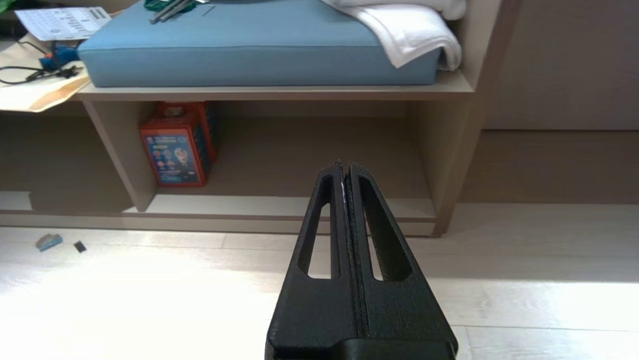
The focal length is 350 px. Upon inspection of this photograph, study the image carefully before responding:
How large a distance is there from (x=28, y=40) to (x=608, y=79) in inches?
67.82

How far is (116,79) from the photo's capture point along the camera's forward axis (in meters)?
0.712

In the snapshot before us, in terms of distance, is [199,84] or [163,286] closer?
[199,84]

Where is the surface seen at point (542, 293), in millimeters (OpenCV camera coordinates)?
(526, 268, 822)

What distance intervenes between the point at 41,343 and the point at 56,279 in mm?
170

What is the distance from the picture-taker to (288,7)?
782mm

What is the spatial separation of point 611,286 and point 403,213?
51.1 centimetres

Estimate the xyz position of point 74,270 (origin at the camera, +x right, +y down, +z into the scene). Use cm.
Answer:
(-63.4, 23.5, 88.4)

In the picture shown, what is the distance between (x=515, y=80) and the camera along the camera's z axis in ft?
3.922

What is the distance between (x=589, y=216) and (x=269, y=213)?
0.894m

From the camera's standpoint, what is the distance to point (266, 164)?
1.080 meters

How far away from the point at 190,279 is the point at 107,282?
20.8 cm

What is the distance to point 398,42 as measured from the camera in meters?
0.648

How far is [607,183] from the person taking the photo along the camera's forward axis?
42.75 inches

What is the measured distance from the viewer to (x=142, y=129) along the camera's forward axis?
0.898 metres

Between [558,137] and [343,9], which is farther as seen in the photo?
[558,137]

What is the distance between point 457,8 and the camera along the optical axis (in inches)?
28.87

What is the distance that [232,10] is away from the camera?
30.68 inches

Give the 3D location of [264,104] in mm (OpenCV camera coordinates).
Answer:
(-194, -266, 1250)

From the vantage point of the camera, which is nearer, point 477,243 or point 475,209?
point 477,243

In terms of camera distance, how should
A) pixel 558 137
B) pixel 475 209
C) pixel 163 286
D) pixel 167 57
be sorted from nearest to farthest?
pixel 167 57
pixel 163 286
pixel 475 209
pixel 558 137

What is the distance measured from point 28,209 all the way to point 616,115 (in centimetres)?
190.4

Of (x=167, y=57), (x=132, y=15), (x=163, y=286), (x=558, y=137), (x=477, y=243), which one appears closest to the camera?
(x=167, y=57)
